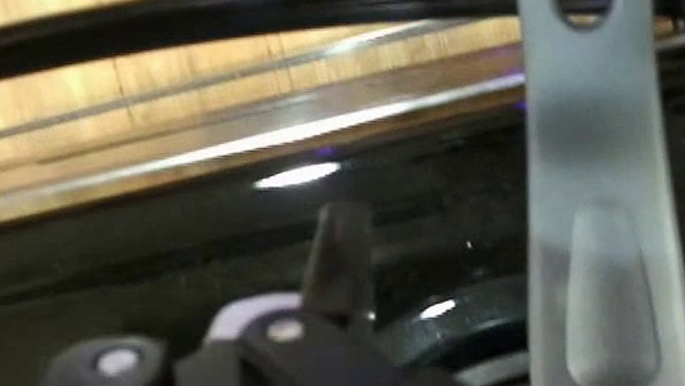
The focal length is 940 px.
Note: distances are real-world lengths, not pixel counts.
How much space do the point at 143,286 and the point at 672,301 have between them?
0.187 meters

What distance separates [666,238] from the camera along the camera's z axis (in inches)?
7.80

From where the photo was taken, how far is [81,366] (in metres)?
0.112

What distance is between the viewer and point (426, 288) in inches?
12.35

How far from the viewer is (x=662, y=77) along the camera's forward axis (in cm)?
28.2

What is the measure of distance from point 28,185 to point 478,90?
17.3cm

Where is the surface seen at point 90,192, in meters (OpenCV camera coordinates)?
(-0.084, -0.001, 0.332)

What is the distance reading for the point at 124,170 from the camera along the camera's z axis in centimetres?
34.9

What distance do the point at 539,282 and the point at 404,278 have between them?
0.363 feet

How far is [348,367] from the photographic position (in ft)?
0.361

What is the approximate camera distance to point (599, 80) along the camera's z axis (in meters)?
0.191

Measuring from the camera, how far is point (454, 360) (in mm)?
312

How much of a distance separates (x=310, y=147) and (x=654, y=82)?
141 millimetres

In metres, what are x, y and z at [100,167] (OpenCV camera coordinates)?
(-0.087, -0.010, 0.358)

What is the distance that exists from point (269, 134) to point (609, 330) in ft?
0.552

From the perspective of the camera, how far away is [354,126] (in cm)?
31.8

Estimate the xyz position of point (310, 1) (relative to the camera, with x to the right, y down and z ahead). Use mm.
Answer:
(-12, -74, 365)
